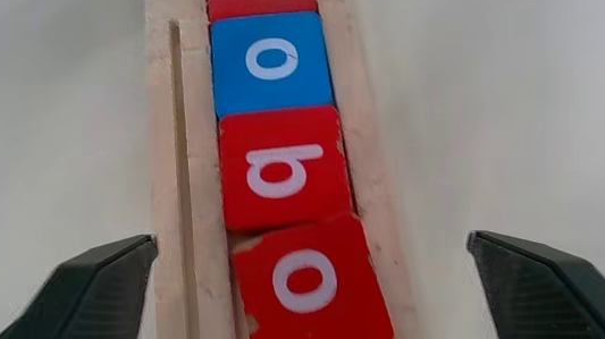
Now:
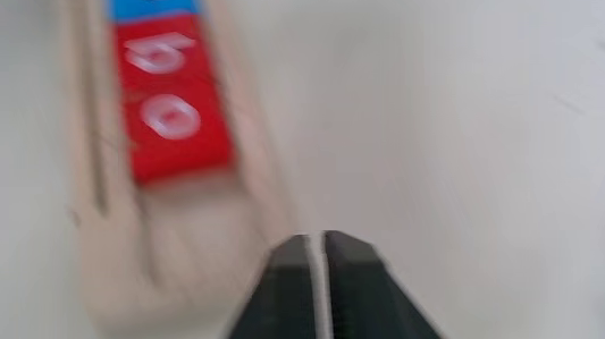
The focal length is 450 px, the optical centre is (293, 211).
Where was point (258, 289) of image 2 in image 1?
on the gripper
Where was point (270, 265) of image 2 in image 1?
on the gripper
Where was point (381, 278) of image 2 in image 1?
on the gripper
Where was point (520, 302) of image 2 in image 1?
out of view
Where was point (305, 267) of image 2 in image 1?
on the gripper
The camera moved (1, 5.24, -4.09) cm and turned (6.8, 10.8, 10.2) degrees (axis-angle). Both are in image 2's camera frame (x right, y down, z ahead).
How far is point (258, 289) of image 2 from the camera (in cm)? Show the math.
In image 1: it moves with the camera, so can't triangulate
Depth ≈ 7.6 cm
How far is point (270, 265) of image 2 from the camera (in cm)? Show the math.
In image 1: it moves with the camera, so can't triangulate
Depth ≈ 8.1 cm
